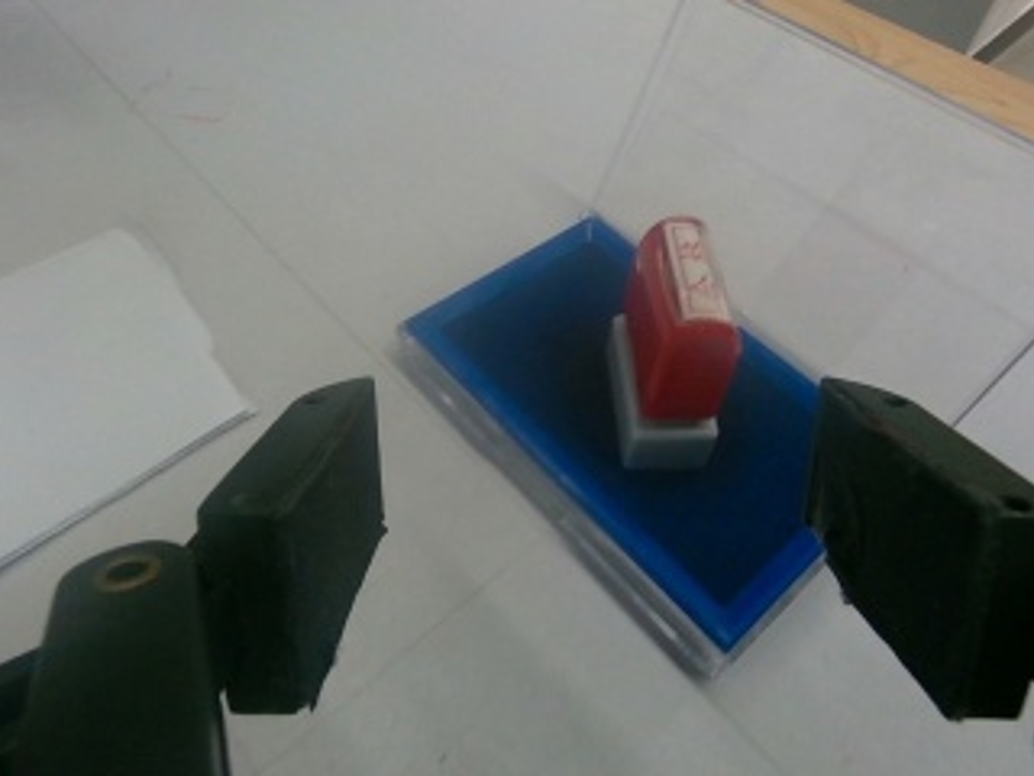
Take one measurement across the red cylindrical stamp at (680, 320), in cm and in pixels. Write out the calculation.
Physical size ≈ 5.1 cm
Edge pixels: (665, 222), (697, 420)
Size in the image = √((697 − 665)² + (420 − 222)²) = 201 px
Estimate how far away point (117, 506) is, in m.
0.20
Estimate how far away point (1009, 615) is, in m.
0.07
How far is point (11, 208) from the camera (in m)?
0.27
